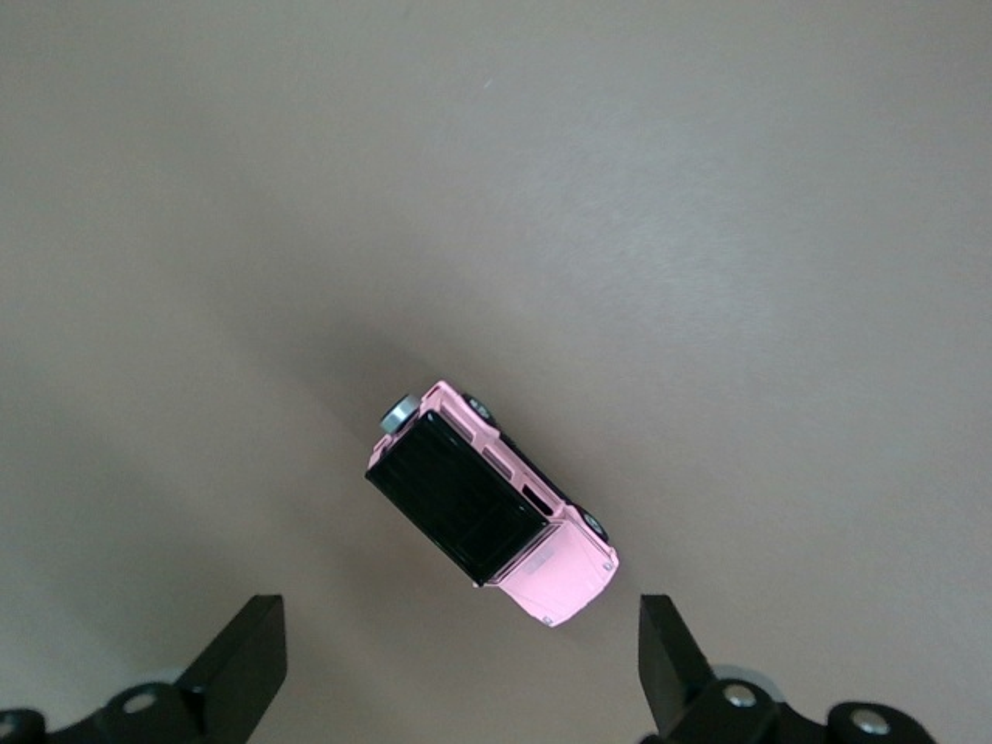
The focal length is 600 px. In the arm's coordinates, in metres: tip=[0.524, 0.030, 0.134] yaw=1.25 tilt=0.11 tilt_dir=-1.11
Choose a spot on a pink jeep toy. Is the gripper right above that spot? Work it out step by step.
Pink jeep toy: at (442, 464)
Where the gripper would land: (492, 491)
Error right in the image ≈ -0.021 m
Error up in the image ≈ 0.012 m
Image right, in the arm's axes = (cos(yaw), sin(yaw)) = (cos(1.25), sin(1.25)) = (0.315, 0.949)
Image up, in the arm's axes = (-sin(yaw), cos(yaw)) = (-0.949, 0.315)
Move = error right · image right + error up · image up = -0.021 · (0.315, 0.949) + 0.012 · (-0.949, 0.315) = (-0.018, -0.016) m
Goal = tip + move = (0.524, 0.030) + (-0.018, -0.016) = (0.506, 0.014) m
Length of the move = √((-0.018)² + (-0.016)²) = 0.024 m
Lined up (within 0.02 m)? 0.024 ≥ 0.02, so no
